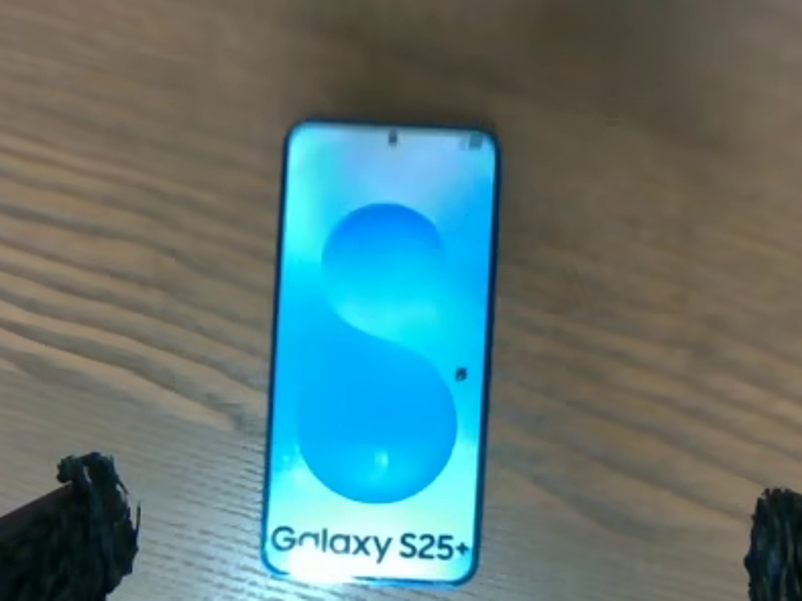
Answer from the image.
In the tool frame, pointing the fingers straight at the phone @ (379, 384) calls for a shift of 2.0 cm left and 5.6 cm down.
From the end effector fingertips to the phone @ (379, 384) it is 13.2 cm.
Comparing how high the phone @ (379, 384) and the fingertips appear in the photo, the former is higher.
